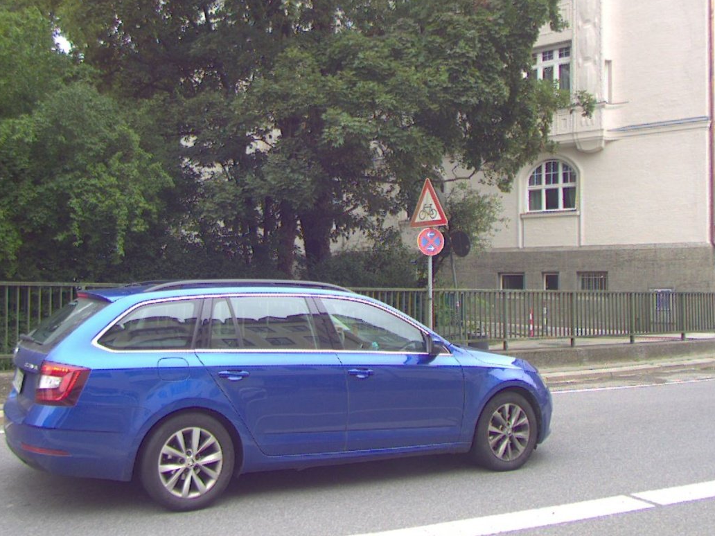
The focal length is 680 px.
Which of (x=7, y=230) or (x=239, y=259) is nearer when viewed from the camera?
(x=7, y=230)

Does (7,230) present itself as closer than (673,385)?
No

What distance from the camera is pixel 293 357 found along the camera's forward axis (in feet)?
15.5

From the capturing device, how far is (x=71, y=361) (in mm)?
3973

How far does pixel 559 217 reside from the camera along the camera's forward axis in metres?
26.4

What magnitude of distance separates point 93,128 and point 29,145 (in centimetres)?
217

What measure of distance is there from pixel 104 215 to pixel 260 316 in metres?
9.06

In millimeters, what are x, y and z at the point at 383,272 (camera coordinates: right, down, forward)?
(650, 134, 19467)

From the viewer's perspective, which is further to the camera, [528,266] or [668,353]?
[528,266]

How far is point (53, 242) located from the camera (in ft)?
43.2

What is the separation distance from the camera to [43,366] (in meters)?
3.86

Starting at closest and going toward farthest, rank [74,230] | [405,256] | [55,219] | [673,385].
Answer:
[673,385]
[74,230]
[55,219]
[405,256]

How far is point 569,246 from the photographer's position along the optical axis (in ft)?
86.0

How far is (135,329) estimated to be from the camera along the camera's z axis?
4.31m

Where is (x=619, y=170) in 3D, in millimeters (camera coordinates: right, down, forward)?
(8873, -3238, 25530)

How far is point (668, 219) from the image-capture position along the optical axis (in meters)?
24.8

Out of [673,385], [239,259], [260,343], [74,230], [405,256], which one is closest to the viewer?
[260,343]

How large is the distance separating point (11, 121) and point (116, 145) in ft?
7.87

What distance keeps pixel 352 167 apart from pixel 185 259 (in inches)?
189

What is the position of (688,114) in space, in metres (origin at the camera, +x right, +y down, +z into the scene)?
(10.64, -4.84, 24.56)

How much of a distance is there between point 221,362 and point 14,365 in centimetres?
130

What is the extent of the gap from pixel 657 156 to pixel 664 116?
1.30m

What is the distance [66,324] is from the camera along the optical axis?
412cm
